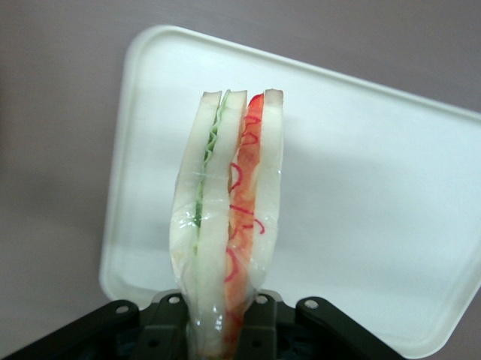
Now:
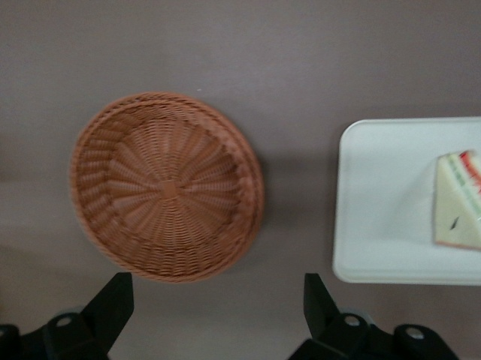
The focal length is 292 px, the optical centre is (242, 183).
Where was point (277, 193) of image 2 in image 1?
[16, 131]
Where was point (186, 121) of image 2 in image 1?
out of view
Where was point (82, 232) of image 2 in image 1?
out of view
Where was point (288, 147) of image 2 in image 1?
[41, 48]
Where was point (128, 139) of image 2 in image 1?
out of view
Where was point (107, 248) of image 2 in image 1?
out of view
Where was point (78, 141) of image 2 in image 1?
out of view
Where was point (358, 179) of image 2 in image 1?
[162, 142]
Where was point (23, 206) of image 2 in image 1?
out of view
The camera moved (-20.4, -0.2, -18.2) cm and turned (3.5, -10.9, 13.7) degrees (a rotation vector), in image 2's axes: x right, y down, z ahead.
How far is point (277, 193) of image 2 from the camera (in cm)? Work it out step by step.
In image 1: (16, 131)
Lens distortion: small
Corrected for the turn = (16, 131) rotated by (-3.5, 10.9, -13.7) degrees = (91, 196)
Parallax in x = 91 - 277 = -186 px
Pixels from centre = 91 - 242 = -151 px
Depth = (focal length · move right - pixels from centre · move ahead) / parallax = (292 · (-20.4) - (-151) · (-18.2)) / (-186) = (-5956.8 - 2748.2) / (-186) = -8705 / (-186) = 46.8 cm
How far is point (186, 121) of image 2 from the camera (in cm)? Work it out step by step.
In image 1: out of view, so can't triangulate
Estimated depth ≈ 43.8 cm
